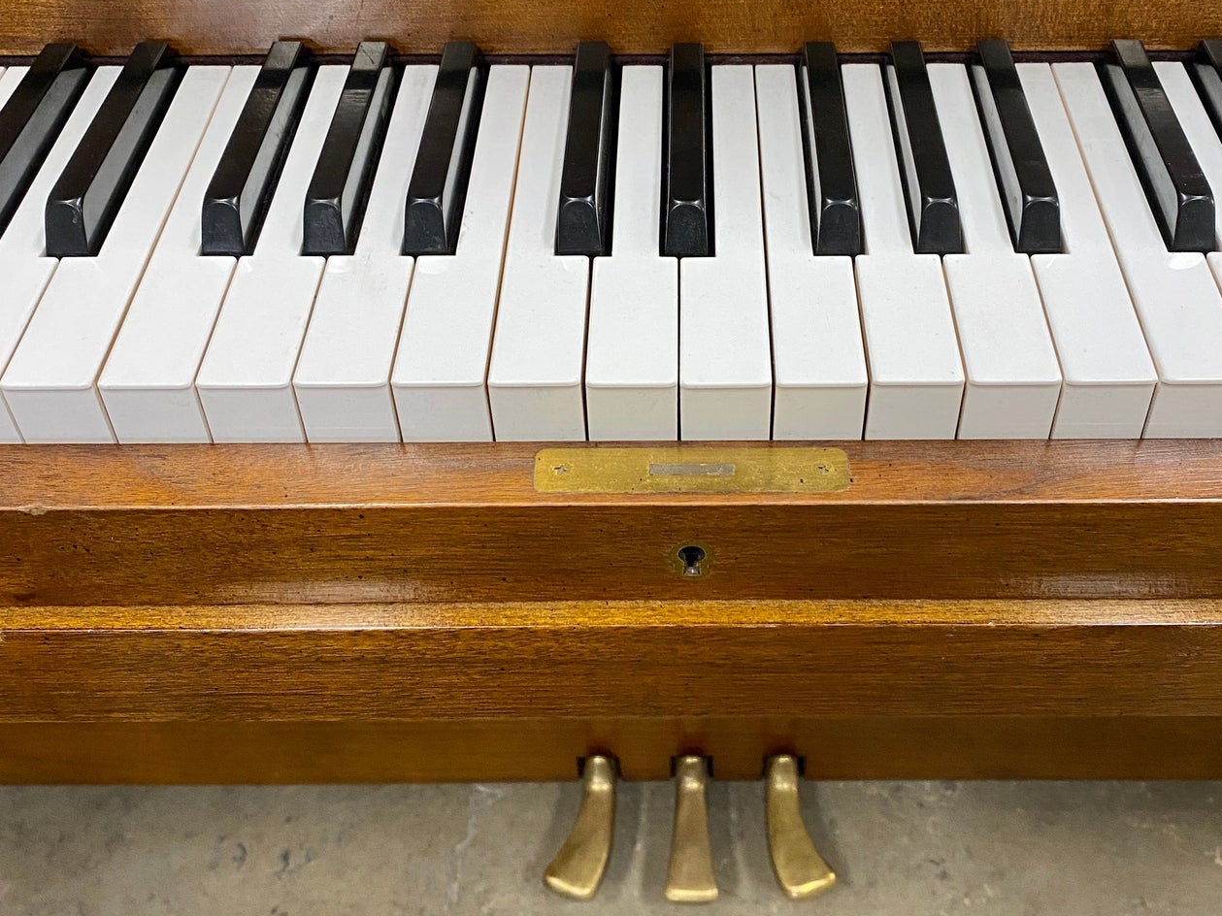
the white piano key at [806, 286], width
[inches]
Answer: approx. 0.9 inches
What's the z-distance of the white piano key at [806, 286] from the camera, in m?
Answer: approx. 0.544 meters
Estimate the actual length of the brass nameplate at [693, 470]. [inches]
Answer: approx. 3.4 inches
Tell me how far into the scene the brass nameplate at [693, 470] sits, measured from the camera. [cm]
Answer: approx. 54.0 centimeters
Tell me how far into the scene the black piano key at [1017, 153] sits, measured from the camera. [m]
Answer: approx. 0.572 meters
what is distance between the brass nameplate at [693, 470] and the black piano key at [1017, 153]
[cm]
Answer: approx. 13.4 centimeters
